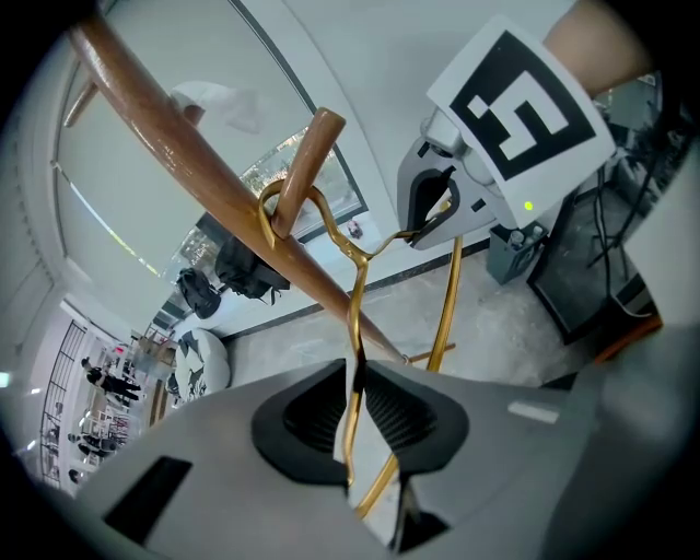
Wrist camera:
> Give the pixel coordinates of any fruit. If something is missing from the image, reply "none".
none
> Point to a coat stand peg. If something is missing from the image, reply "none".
(311, 153)
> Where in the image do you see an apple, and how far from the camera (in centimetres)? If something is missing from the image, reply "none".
none
